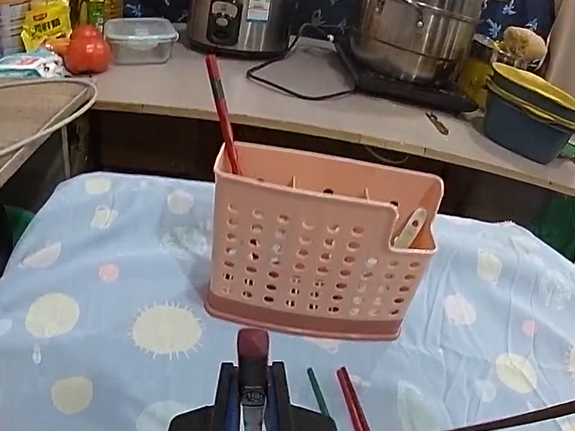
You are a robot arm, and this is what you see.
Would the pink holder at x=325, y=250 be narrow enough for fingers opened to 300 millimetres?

yes

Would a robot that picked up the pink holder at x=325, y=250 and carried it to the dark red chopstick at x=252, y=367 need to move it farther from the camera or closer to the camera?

closer

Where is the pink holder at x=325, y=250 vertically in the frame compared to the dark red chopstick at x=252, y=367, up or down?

up

